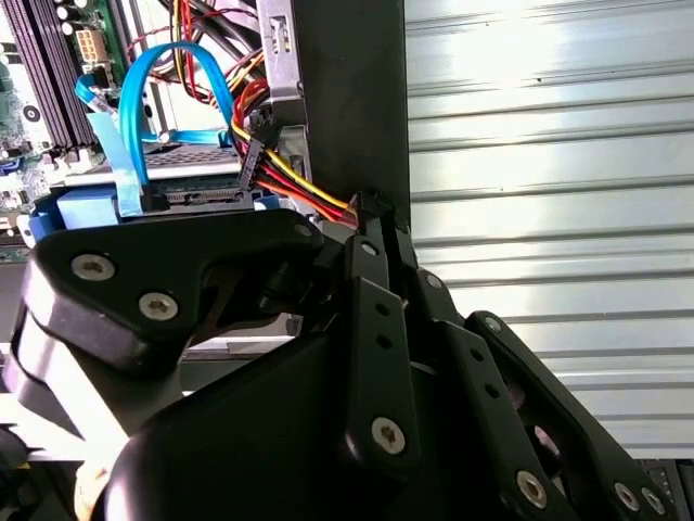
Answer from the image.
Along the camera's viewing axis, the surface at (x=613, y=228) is 13 inches out.
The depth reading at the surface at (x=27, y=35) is 11 inches.
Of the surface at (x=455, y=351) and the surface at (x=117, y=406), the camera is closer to the surface at (x=117, y=406).
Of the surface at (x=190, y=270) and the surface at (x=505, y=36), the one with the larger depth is the surface at (x=505, y=36).
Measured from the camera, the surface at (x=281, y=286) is 4 inches away.
